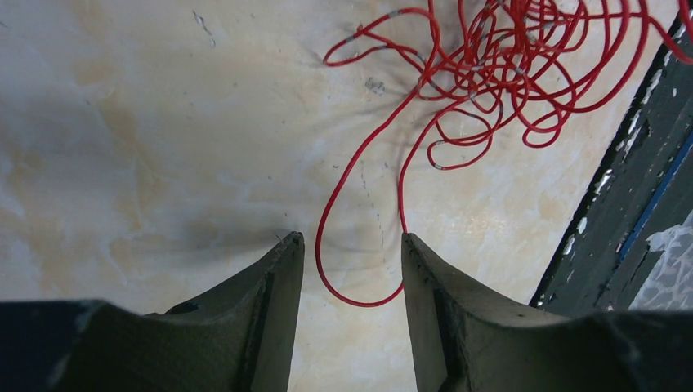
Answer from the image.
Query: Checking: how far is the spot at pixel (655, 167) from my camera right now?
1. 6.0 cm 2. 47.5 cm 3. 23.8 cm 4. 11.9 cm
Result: 3
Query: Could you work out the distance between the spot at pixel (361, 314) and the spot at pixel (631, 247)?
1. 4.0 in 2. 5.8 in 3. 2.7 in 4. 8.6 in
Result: 4
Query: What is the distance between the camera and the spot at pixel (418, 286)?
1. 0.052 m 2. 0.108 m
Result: 2
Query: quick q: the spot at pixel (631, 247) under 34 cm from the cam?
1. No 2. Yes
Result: 2
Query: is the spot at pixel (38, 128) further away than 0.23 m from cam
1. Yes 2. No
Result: 2
